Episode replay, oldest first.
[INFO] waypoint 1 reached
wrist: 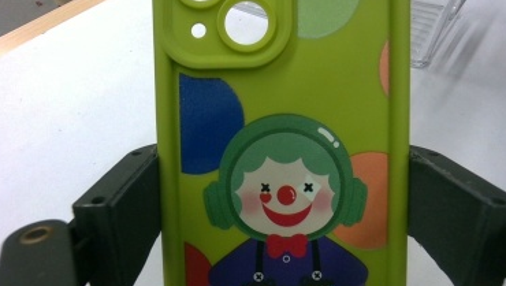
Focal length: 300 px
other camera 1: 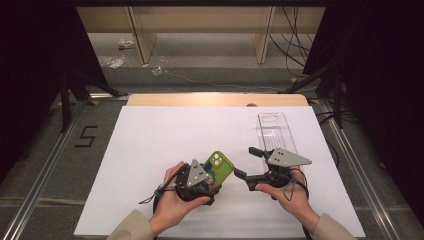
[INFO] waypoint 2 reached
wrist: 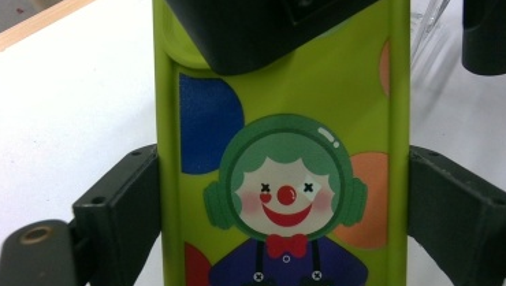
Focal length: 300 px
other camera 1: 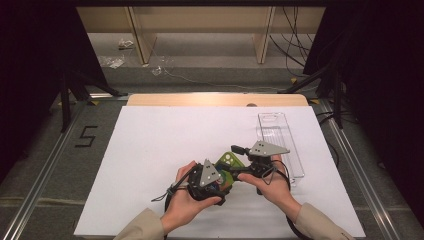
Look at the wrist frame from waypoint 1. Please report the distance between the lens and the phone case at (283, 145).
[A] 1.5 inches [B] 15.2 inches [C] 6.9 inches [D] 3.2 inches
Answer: D
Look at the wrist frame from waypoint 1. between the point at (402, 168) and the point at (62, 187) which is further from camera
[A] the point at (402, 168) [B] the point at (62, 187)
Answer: B
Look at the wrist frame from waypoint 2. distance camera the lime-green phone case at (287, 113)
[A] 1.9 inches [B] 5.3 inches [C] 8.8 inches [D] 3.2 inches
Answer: D
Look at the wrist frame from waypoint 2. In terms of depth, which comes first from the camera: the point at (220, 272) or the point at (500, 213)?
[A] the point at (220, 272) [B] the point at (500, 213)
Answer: B
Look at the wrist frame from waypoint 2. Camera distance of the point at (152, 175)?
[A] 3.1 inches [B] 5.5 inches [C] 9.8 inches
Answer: A
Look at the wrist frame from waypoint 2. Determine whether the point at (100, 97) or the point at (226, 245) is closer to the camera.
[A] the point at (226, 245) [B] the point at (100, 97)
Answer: A
